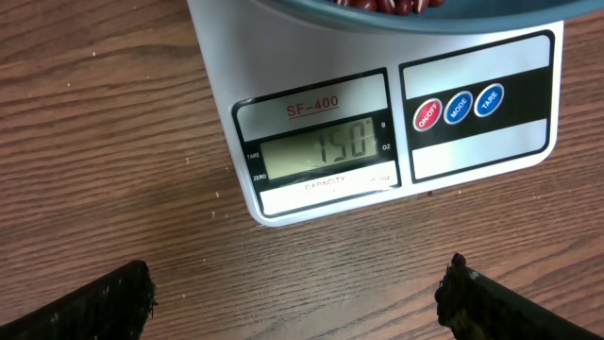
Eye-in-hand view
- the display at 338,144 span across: 18 millimetres
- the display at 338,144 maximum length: 51 millimetres
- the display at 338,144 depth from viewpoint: 140 millimetres
